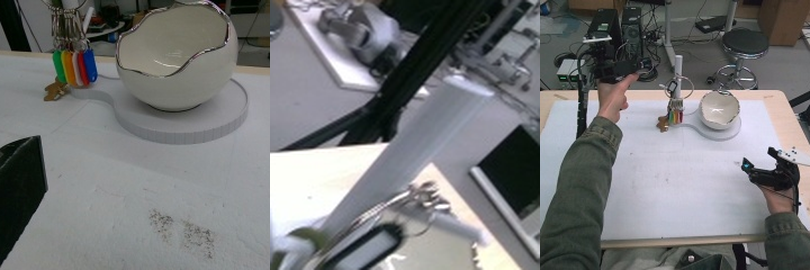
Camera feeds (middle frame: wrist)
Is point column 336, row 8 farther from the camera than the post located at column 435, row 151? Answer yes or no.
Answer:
yes
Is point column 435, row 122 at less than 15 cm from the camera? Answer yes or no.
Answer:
no
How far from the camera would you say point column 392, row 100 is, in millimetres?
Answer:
1463 mm
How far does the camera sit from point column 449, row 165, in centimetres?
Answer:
221.3 cm
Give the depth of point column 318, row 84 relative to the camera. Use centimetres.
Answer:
200.5 cm
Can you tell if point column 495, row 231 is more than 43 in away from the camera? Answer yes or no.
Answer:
yes
